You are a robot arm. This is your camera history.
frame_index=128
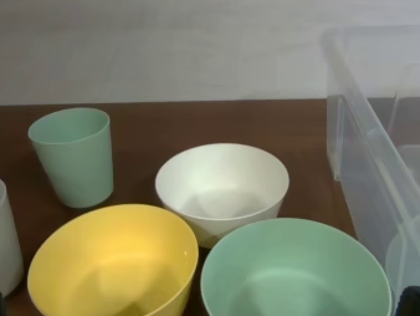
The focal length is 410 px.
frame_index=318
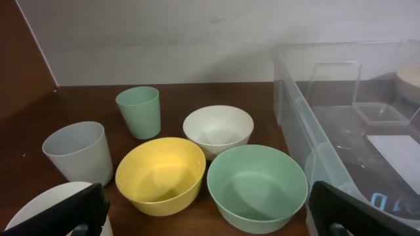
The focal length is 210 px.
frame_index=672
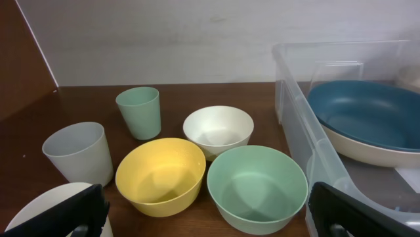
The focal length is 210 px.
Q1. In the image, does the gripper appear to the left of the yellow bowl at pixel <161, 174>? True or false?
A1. False

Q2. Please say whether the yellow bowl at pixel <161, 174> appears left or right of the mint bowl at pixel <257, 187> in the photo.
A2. Left

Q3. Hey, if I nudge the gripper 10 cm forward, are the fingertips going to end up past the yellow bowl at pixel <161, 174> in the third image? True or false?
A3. False

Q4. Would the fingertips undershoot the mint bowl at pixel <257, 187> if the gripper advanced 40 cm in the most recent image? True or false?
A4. False

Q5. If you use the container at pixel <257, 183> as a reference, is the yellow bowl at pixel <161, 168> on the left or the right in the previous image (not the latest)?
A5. Left

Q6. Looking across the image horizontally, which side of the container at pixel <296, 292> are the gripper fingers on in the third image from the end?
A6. Left

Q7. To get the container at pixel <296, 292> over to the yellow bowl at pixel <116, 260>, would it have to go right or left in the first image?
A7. Left

